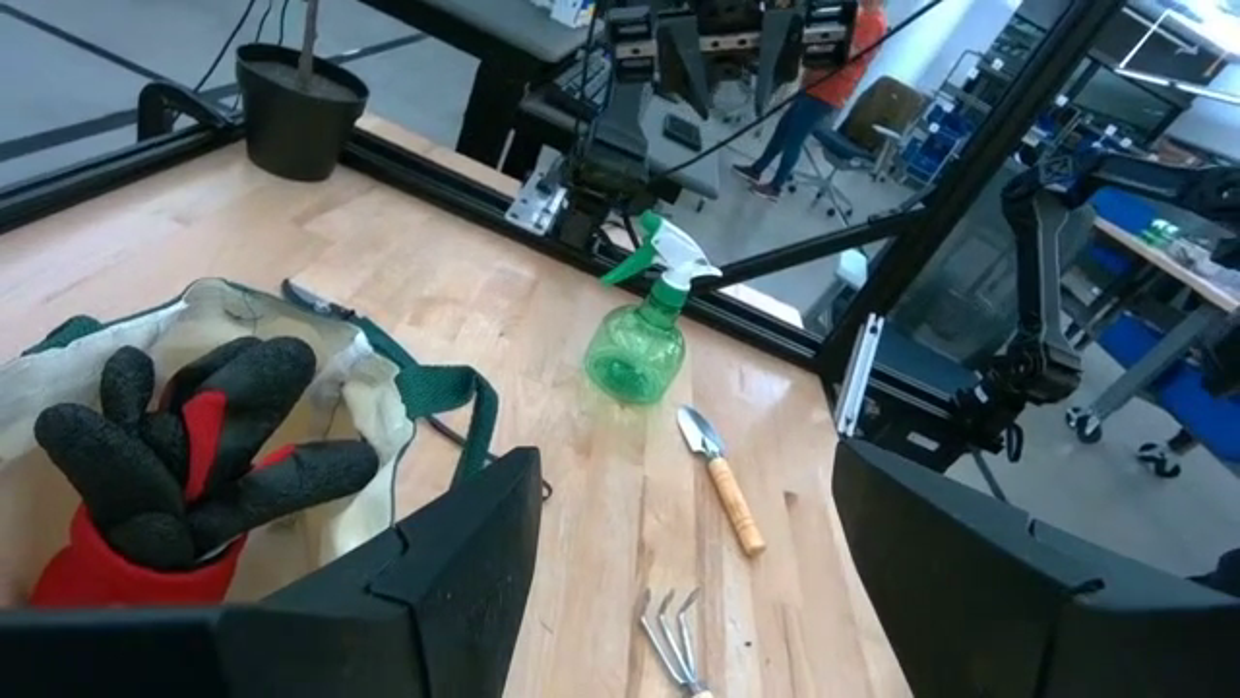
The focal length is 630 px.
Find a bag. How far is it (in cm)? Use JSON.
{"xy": [372, 390], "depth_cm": 28.4}
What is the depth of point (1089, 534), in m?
2.90
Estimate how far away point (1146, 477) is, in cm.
381.5
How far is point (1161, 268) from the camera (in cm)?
365.2
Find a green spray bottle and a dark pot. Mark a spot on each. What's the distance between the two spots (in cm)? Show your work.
Green spray bottle: pixel (634, 355), depth ≈ 58.0 cm
Dark pot: pixel (299, 123), depth ≈ 60.9 cm
Offset in the image plane ≈ 39.8 cm
Depth offset = 60.9 − 58.0 = 2.9 cm
Total distance = √(offset in the image plane² + depth offset²) = √(39.8² + 2.9²) = 39.9 cm
